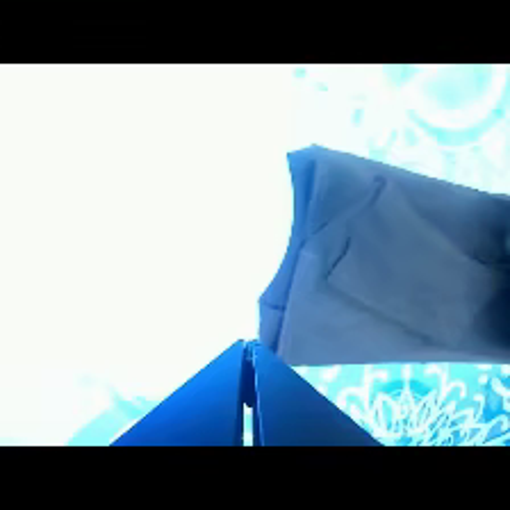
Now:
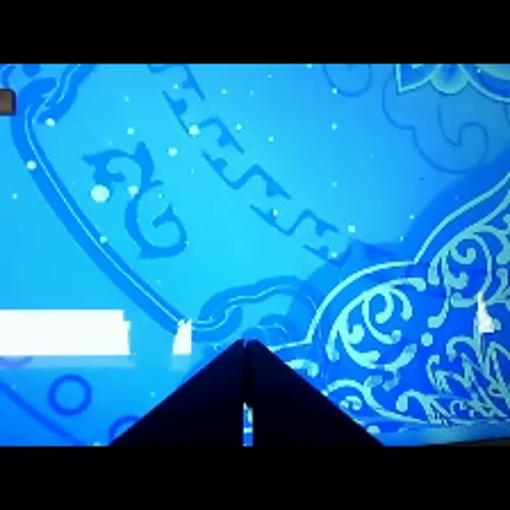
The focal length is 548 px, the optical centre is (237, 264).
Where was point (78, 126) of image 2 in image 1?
out of view
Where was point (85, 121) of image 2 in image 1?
out of view
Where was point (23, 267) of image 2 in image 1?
out of view
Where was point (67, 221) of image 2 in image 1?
out of view
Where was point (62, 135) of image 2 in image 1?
out of view
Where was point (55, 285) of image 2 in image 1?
out of view
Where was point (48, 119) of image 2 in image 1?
out of view
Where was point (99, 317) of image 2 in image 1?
out of view
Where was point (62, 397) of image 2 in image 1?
out of view
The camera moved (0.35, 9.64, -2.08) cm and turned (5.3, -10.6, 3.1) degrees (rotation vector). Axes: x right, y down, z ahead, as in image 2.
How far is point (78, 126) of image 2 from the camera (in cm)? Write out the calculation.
Match in image 1: out of view, so can't triangulate
Estimated depth: about 46.5 cm
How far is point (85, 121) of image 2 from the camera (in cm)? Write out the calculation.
Match in image 1: out of view, so can't triangulate
Estimated depth: about 46.6 cm
